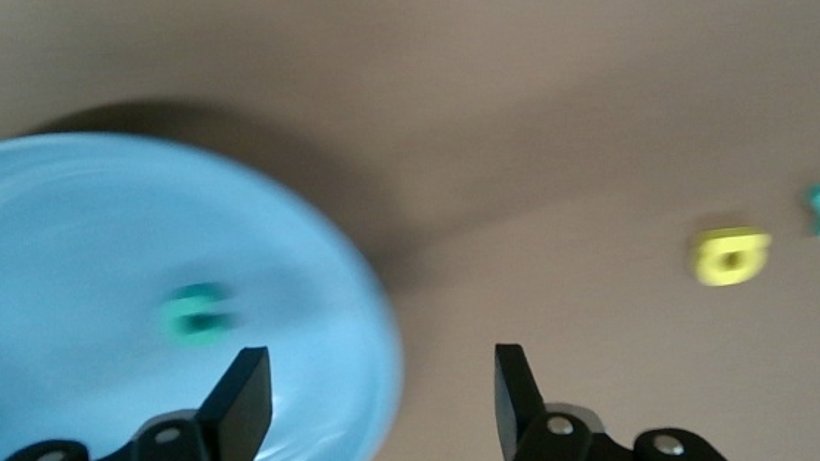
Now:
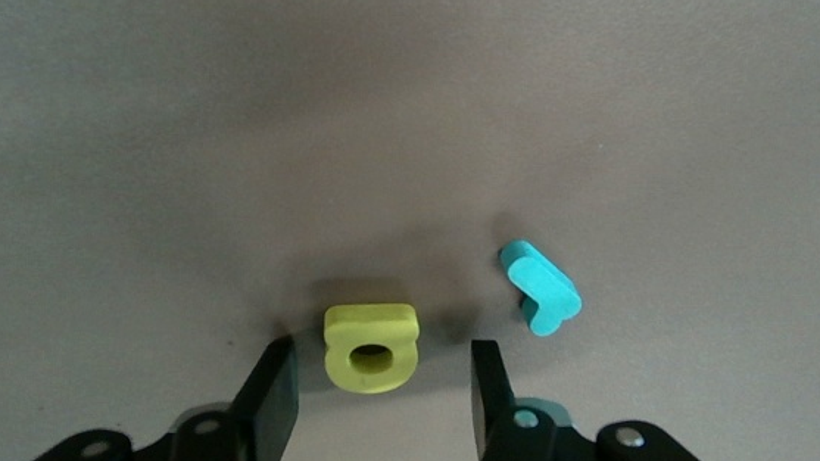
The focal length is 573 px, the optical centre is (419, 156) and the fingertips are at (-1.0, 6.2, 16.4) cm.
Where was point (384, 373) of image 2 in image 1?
[735, 271]
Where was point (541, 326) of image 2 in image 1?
out of view
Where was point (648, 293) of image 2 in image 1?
out of view
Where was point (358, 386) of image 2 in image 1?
[716, 281]
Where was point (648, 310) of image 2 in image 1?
out of view
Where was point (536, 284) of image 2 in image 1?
out of view
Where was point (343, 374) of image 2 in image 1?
[706, 273]
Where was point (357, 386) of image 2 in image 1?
[714, 281]
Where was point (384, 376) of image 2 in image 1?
[734, 273]
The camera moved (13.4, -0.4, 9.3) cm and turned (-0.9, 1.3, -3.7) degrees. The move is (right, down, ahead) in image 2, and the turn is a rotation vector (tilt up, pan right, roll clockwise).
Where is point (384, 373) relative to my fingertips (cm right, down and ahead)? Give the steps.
Same point in image 1: (735, 271)
Lens distortion: small
Without the rotation = (735, 271) rotated by (0.9, -1.3, 3.7) degrees = (710, 280)
Disparity in x = 710 - 384 = 326 px
Pixels from centre = 710 - 419 = 291 px
Depth = (focal length · move right - pixels from centre · move ahead) / disparity = (573 · 13.4 - 291 · 9.3) / 326 = (7678.2 - 2706.3) / 326 = 4971.9 / 326 = 15.3 cm
Right of the camera = (x - centre x) · depth / focal length = (384 - 419) · 15.3 / 573 = -0.9 cm
Down from the camera = (y - centre y) · depth / focal length = (373 - 156) · 15.3 / 573 = 5.8 cm
Offset = (right, down, depth) - fingertips = (-0.9, 5.8, 15.3) - (-1.0, 6.2, 16.4) = (0.1, -0.4, -1.1) cm
Is that point where the fingertips would close? yes
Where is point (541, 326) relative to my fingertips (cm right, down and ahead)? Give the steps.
Same point in image 1: out of view, so can't triangulate
Depth ≈ 15.0 cm
Right of the camera = (x - centre x) · depth / focal length = (541 - 419) · 15.0 / 573 = 3.2 cm
Down from the camera = (y - centre y) · depth / focal length = (326 - 156) · 15.0 / 573 = 4.5 cm
Offset = (right, down, depth) - fingertips = (3.2, 4.5, 15.0) - (-1.0, 6.2, 16.4) = (4.2, -1.7, -1.4) cm
Is that point where the fingertips would close? maybe
